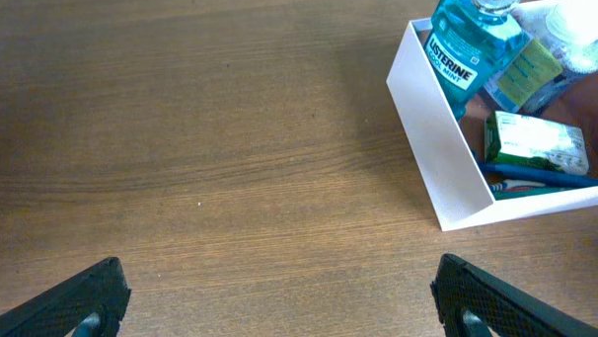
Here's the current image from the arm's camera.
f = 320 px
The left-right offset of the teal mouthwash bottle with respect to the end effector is 16 centimeters to the right.
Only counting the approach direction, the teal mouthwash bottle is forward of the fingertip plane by 20 centimeters.
